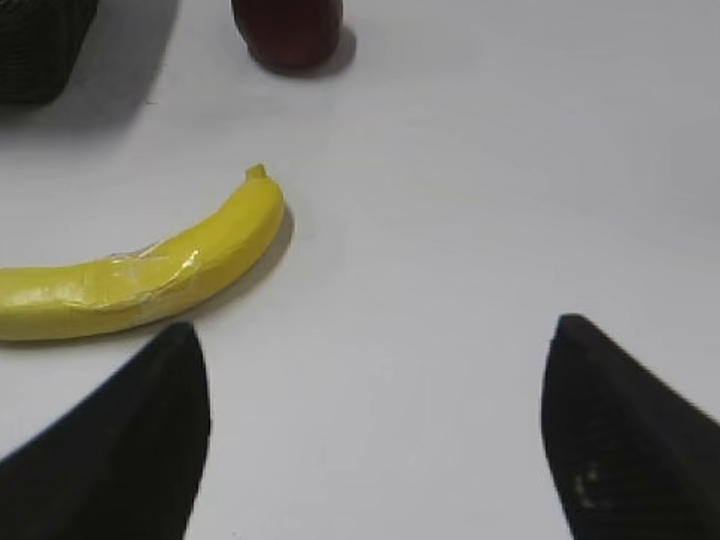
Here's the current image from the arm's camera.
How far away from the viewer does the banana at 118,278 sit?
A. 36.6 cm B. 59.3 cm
A.
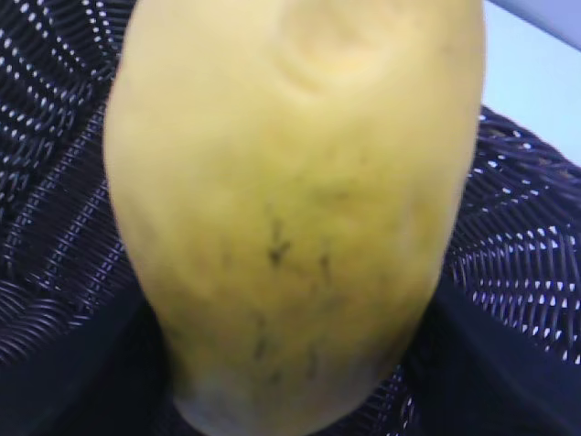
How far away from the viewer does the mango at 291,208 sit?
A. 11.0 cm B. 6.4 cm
B.
